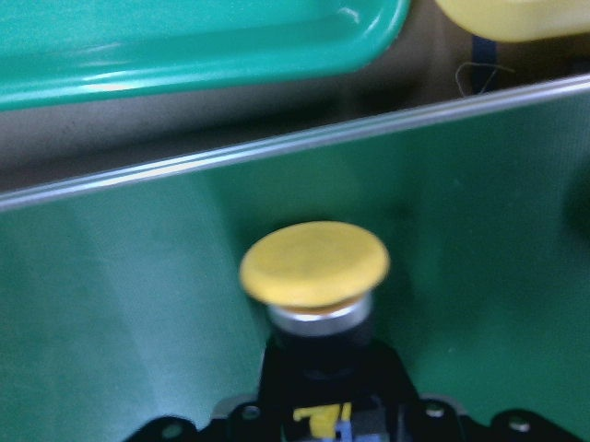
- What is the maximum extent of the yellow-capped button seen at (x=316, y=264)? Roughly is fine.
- about 41 mm
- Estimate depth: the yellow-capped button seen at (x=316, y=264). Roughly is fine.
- about 116 mm
